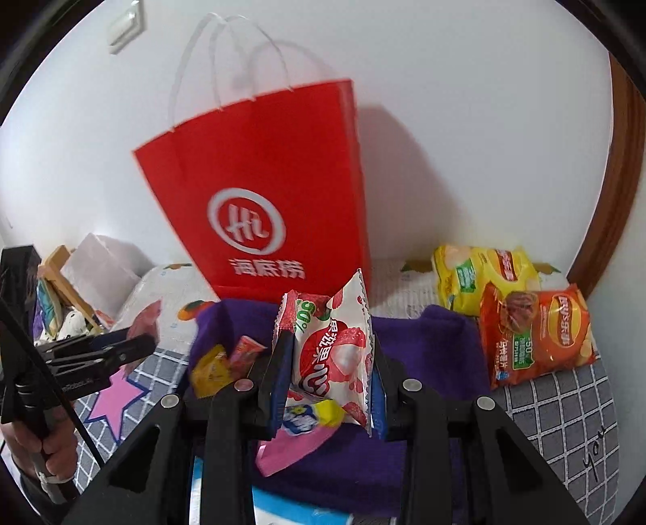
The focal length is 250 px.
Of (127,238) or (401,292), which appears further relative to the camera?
(127,238)

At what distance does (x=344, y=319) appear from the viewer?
0.10 meters

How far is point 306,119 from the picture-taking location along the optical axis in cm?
15.9

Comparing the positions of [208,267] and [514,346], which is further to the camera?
[208,267]

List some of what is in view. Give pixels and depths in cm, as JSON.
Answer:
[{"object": "red bag", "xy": [275, 194], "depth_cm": 20.9}, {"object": "lychee packet", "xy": [335, 347], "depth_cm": 9.6}]

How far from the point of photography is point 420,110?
23.7 centimetres

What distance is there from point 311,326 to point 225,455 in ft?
0.23

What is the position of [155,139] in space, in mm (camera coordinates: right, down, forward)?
(-170, -133, 174)

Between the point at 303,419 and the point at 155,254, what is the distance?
20.04 inches

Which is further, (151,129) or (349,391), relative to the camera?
(151,129)

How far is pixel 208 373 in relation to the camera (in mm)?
210

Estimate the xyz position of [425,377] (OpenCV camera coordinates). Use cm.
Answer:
(10.6, 11.1, 23.9)

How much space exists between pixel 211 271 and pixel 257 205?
5.65 inches

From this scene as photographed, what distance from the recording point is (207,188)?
0.21m

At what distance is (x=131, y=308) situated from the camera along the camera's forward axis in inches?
15.74

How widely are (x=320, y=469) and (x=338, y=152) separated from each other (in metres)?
0.29

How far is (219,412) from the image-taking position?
6.2cm

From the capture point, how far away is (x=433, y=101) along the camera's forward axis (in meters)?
0.23
